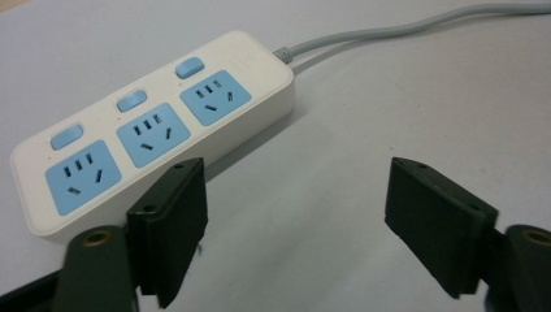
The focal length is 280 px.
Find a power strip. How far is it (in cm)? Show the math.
Pixel: (156, 122)
Edges: (23, 207), (287, 67)
Apparent size = √((287 - 23)² + (207 - 67)²) = 299 px
Physical size ≈ 16.5 cm
Depth = focal length · physical size / apparent size = 280 · 16.5 / 299 = 15.5 cm
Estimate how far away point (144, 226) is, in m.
0.07
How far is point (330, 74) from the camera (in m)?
0.22
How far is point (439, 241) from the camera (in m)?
0.07
